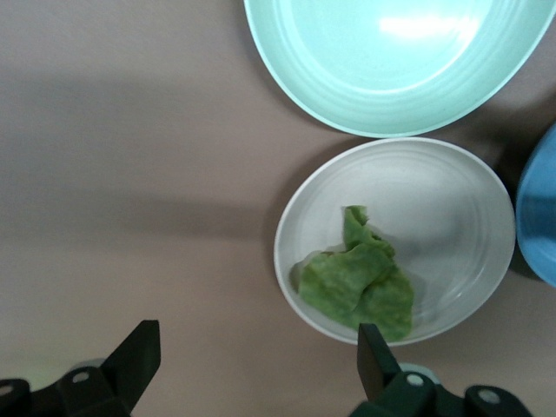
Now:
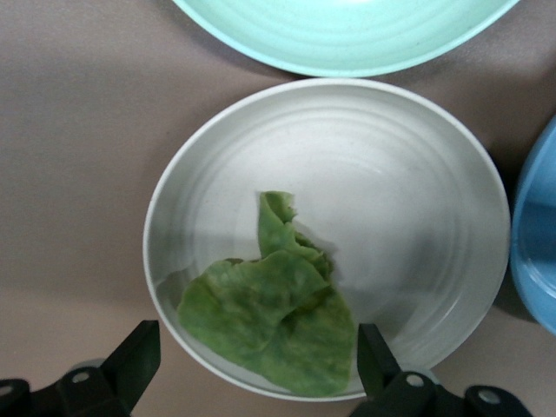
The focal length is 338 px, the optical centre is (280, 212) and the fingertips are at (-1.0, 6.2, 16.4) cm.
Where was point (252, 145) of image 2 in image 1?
[338, 178]
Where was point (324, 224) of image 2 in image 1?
[387, 224]
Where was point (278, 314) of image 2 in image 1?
[361, 286]
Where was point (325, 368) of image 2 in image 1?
[394, 321]
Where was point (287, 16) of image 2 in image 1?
[360, 98]
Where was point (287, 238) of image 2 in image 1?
[365, 235]
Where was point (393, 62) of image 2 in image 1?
[429, 124]
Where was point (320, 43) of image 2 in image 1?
[381, 115]
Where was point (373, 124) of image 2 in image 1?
[417, 158]
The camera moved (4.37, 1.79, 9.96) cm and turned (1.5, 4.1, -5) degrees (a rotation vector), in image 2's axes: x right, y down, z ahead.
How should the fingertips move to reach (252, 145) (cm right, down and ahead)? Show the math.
Match in image 1: (338, 178)
Lens distortion: small
Without the rotation = (338, 178) rotated by (-1.5, -4.1, 5) degrees = (316, 191)
Disparity in x = 316 - 252 = 64 px
Pixels from centre = 316 - 280 = 36 px
Depth = (focal length · move right - pixels from centre · move ahead) / disparity = (338 · 4.37 - 36 · 9.96) / 64 = (1477.06 - 358.56) / 64 = 1118.5 / 64 = 17.5 cm
Right of the camera = (x - centre x) · depth / focal length = (252 - 280) · 17.5 / 338 = -1.4 cm
Down from the camera = (y - centre y) · depth / focal length = (145 - 212) · 17.5 / 338 = -3.5 cm
Offset = (right, down, depth) - fingertips = (-1.4, -3.5, 17.5) - (-1.0, 6.2, 16.4) = (-0.4, -9.7, 1.1) cm
Between the fingers? no
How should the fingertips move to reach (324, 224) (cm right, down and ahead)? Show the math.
Match in image 1: (387, 224)
Lens distortion: small
Without the rotation = (387, 224) rotated by (-1.5, -4.1, 5) degrees = (359, 241)
Disparity in x = 359 - 324 = 35 px
Pixels from centre = 359 - 280 = 79 px
Depth = (focal length · move right - pixels from centre · move ahead) / disparity = (338 · 4.37 - 79 · 9.96) / 35 = (1477.06 - 786.84) / 35 = 690.22 / 35 = 19.7 cm
Right of the camera = (x - centre x) · depth / focal length = (324 - 280) · 19.7 / 338 = 2.6 cm
Down from the camera = (y - centre y) · depth / focal length = (224 - 212) · 19.7 / 338 = 0.7 cm
Offset = (right, down, depth) - fingertips = (2.6, 0.7, 19.7) - (-1.0, 6.2, 16.4) = (3.6, -5.5, 3.3) cm
Between the fingers? no
